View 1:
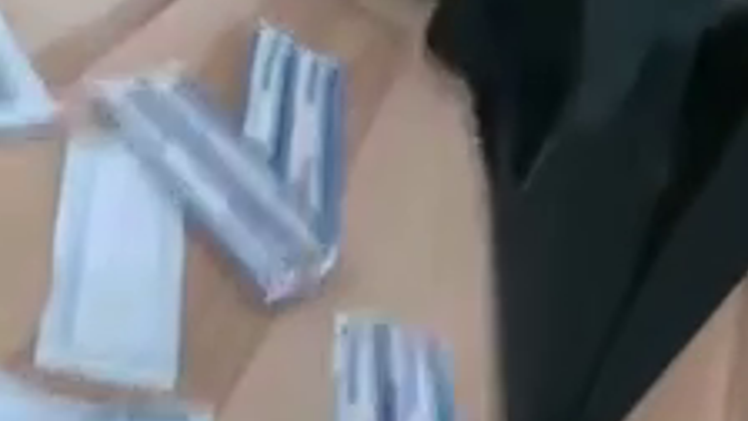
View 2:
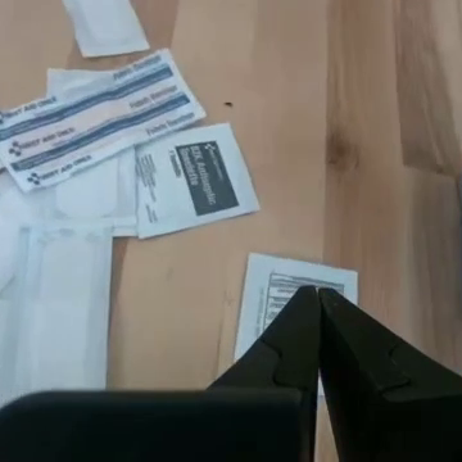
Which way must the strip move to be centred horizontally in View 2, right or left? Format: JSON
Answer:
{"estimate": "right"}
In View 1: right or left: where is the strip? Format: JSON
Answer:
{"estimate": "left"}
